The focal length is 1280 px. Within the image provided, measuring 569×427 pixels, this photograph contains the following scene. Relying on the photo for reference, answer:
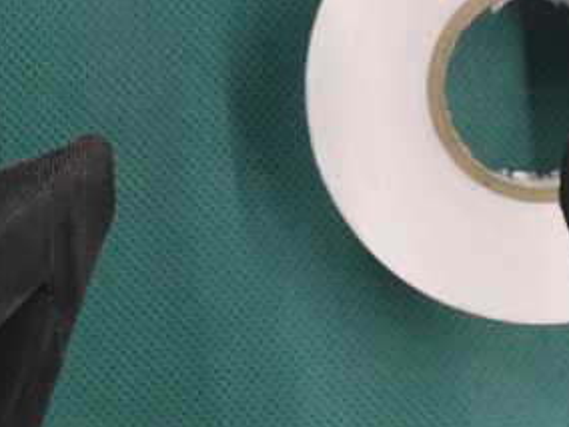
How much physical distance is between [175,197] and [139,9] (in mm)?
33

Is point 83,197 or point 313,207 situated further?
point 313,207

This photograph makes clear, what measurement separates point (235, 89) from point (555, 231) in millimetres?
59

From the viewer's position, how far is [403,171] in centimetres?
20.3

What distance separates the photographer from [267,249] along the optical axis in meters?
0.222

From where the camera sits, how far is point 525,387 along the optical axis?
0.224m

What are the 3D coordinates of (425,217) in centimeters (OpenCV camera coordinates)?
(2.3, 0.1, 20.4)

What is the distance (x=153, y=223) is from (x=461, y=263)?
0.054 m

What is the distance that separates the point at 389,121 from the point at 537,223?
0.029 meters

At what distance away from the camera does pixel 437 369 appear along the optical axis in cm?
22.4

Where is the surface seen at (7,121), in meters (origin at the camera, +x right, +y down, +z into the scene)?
(-0.048, -0.016, 0.219)

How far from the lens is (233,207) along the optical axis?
0.221 metres

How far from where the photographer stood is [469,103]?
0.721ft

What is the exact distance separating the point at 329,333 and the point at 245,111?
0.135ft

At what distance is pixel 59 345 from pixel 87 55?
79mm

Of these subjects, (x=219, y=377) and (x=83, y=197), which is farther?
(x=219, y=377)

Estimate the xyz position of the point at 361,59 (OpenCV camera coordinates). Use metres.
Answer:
(0.012, -0.024, 0.201)

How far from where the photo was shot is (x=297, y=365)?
223 millimetres

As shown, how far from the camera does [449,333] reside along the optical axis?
22.4 centimetres

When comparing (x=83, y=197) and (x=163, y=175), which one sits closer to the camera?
(x=83, y=197)

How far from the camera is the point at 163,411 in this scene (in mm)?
224
